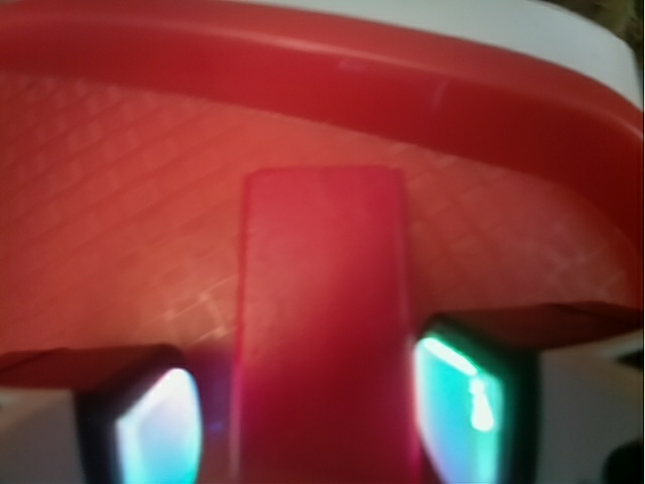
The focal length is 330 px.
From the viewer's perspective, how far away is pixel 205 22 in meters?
0.071

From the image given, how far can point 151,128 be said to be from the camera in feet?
0.273

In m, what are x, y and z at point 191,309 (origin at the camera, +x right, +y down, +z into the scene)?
(-0.025, 0.014, 0.073)

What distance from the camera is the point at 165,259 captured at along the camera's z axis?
0.248 feet

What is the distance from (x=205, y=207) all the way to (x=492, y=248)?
65mm

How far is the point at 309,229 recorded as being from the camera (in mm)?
60

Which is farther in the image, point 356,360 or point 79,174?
point 79,174

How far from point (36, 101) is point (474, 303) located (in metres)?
0.127

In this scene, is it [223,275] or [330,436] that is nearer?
[330,436]

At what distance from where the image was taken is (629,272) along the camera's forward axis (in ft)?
0.223

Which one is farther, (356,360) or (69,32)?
(69,32)

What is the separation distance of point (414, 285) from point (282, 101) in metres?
0.053

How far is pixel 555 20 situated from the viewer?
90mm

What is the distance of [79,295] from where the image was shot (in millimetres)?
75

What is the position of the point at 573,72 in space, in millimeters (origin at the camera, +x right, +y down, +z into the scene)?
(55, -36, 62)

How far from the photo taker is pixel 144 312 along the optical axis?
73mm

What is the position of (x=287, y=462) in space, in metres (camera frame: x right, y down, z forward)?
(-0.003, 0.034, 0.051)

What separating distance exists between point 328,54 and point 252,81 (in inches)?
0.76

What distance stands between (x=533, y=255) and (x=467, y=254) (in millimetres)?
15

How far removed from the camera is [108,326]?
7.3 centimetres

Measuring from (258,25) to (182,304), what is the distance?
0.207ft
